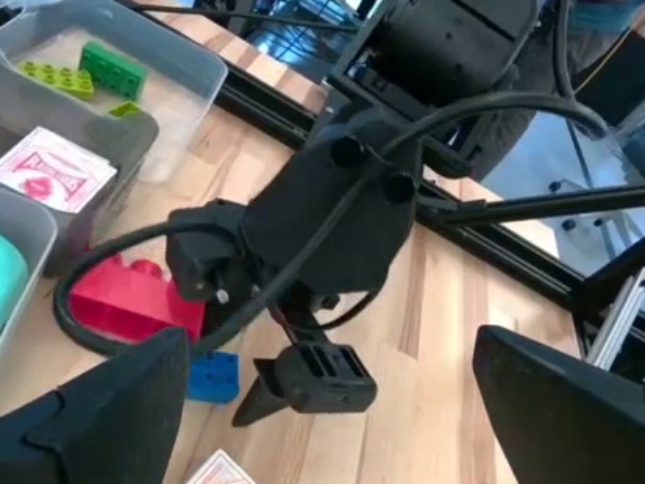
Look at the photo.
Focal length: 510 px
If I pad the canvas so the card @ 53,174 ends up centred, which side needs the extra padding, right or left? Left.
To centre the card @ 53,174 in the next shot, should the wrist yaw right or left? Left.
